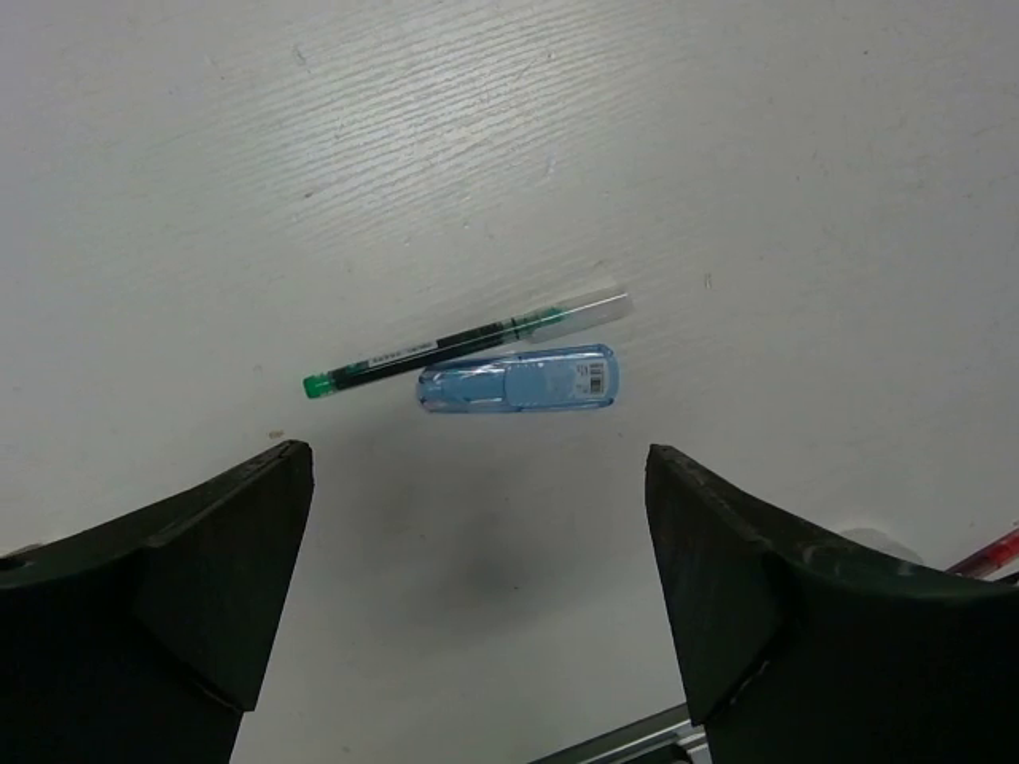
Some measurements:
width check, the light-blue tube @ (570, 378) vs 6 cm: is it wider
No

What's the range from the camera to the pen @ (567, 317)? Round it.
27 cm

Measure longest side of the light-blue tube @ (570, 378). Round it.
9 cm

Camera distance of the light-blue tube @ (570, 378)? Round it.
26 cm

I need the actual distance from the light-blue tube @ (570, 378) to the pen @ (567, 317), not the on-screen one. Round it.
3 cm

